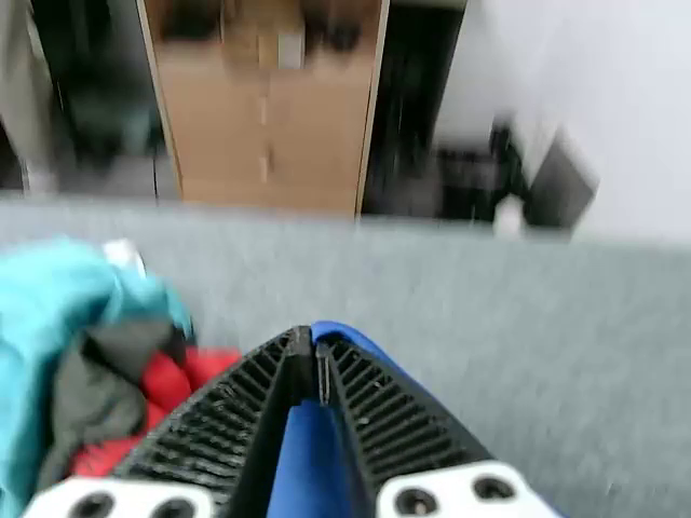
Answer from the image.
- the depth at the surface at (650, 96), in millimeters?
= 942
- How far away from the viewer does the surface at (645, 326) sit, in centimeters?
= 46.7
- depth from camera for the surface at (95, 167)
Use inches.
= 68.2
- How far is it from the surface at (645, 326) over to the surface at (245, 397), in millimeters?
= 484
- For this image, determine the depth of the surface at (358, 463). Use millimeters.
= 84
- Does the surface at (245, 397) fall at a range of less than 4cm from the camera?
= No
